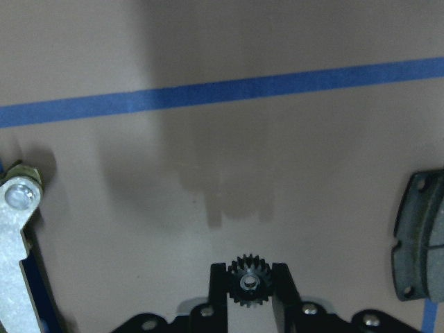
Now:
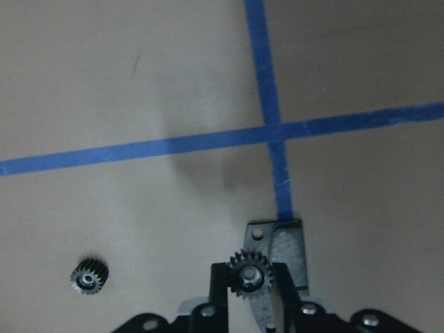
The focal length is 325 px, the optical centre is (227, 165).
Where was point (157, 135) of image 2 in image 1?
[329, 65]
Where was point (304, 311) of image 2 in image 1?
on the gripper
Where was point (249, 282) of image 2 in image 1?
moved
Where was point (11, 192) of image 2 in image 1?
[131, 139]
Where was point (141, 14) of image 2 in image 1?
out of view
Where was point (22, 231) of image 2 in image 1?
[138, 190]
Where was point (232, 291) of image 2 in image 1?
on the gripper
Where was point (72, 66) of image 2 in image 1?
out of view
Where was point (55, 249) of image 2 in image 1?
[177, 211]
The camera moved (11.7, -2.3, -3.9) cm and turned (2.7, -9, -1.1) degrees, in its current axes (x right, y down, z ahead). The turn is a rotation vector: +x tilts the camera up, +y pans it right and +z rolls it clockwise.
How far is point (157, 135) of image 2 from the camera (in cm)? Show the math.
Same point in image 1: (329, 65)
Lens distortion: small
Without the rotation = (329, 65) rotated by (-2.7, 9, 1.1) degrees = (389, 78)
Parallax in x = 389 - 157 = 232 px
Pixels from centre = 389 - 227 = 162 px
Depth = (focal length * move right - pixels from centre * move ahead) / parallax = (325 * 11.7 - 162 * (-3.9)) / 232 = (3802.5 - (-631.8)) / 232 = 4434.3 / 232 = 19.1 cm
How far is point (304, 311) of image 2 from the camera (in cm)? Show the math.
Same point in image 1: it moves with the camera, so can't triangulate
Depth ≈ 10.8 cm
